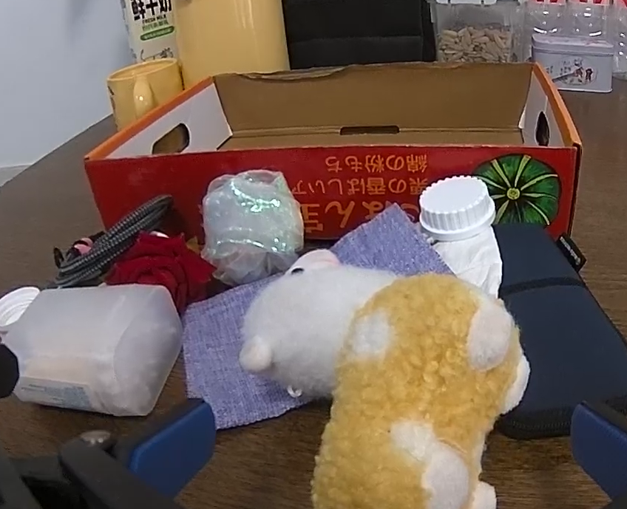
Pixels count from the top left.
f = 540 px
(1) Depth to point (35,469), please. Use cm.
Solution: Its depth is about 8.2 centimeters.
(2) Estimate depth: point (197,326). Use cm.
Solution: The depth is 29.0 centimeters.
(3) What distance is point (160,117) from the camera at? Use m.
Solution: 0.458 meters, roughly.
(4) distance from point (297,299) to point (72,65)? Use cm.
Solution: I'd say 101.8 centimeters.
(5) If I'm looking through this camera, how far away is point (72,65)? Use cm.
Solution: Around 100.7 centimeters.
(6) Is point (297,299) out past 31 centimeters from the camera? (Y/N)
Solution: N.
